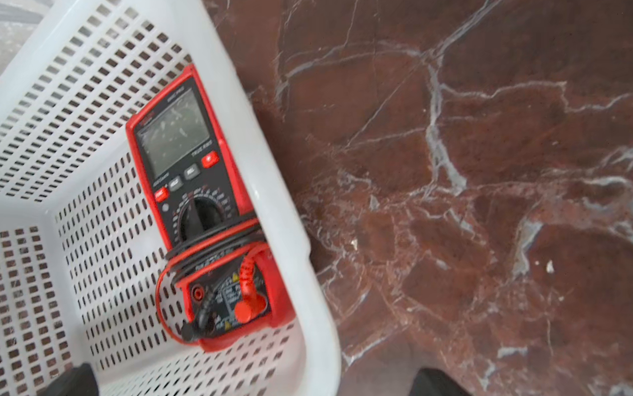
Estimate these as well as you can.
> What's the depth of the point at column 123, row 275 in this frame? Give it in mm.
308 mm
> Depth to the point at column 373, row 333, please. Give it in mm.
240 mm
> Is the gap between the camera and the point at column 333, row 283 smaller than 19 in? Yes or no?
yes
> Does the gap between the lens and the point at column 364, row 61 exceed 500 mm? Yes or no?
no
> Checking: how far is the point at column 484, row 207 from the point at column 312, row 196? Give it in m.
0.105 m
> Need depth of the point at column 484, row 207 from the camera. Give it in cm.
22.1 cm
